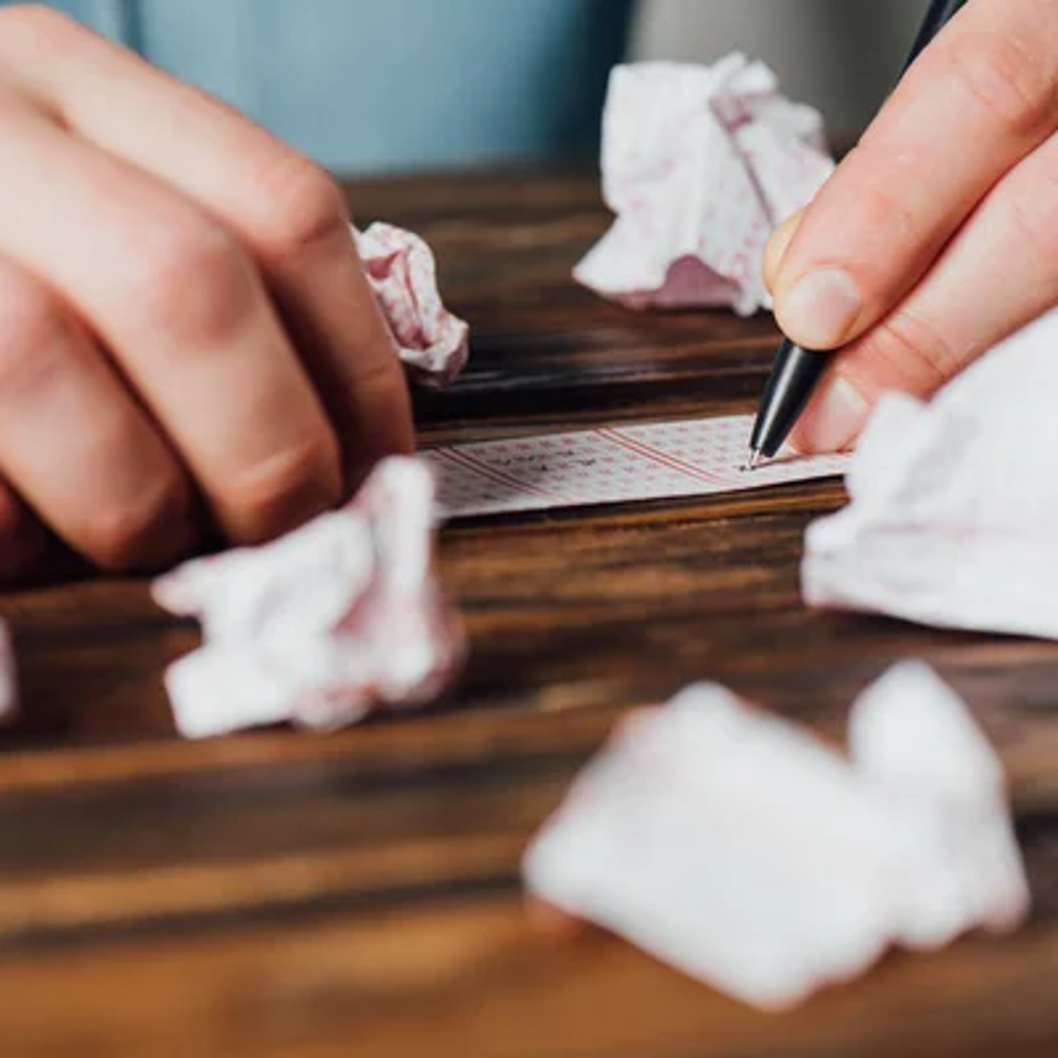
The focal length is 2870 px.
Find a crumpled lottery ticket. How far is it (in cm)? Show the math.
Pixel: (789, 839)
Edges: (525, 860), (1006, 823)
Size in pixels = sqrt((1006 - 525)**2 + (860 - 823)**2) = 482 px
Physical size ~ 6.9 cm
Distance = focal length * physical size / size in pixels = 2870 * 6.9 / 482 = 41.1 cm
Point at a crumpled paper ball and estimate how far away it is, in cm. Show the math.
Pixel: (318, 617)
Edges: (170, 696), (432, 554)
Size in pixels = sqrt((432 - 170)**2 + (696 - 554)**2) = 298 px
Physical size ~ 4.9 cm
Distance = focal length * physical size / size in pixels = 2870 * 4.9 / 298 = 47.2 cm
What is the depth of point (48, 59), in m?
0.549
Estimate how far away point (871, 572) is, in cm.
50.3
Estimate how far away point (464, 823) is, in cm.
42.9
